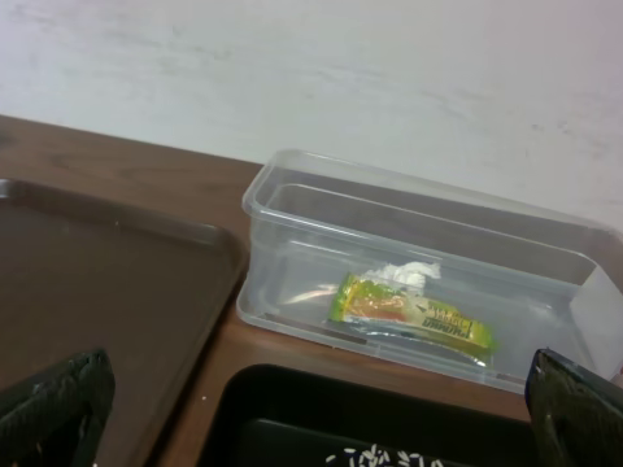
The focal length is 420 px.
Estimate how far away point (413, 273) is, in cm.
29.3
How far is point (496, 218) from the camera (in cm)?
38.5
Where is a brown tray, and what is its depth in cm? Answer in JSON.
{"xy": [51, 273], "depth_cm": 34.2}
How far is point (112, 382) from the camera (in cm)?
9.9
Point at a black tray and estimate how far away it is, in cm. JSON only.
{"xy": [293, 415], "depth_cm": 26.4}
